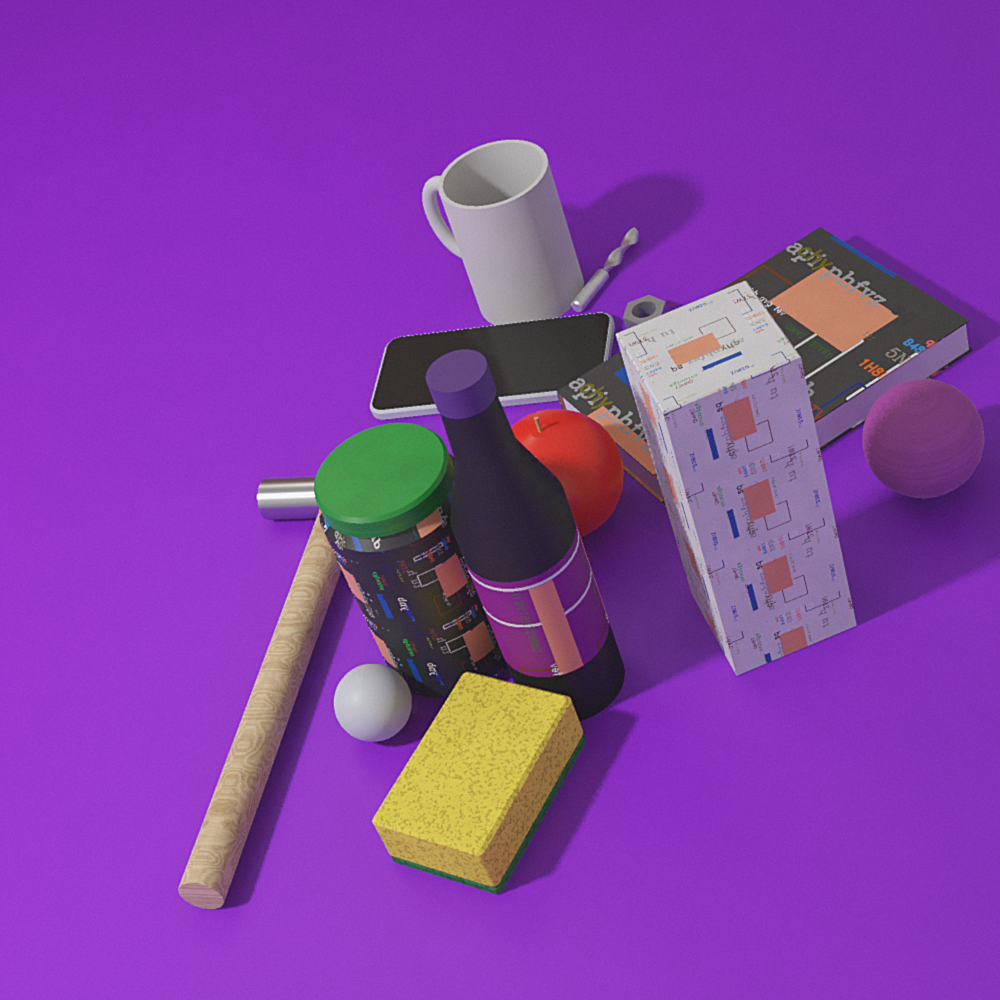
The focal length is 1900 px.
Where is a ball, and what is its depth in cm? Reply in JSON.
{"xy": [923, 438], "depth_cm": 102.7}
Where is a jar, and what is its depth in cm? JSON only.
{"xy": [406, 555], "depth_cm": 97.7}
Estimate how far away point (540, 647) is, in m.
0.983
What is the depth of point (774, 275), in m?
1.210
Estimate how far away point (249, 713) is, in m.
1.059
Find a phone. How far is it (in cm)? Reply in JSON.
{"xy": [510, 356], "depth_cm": 124.9}
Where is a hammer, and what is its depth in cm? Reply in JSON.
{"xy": [264, 699], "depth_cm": 106.3}
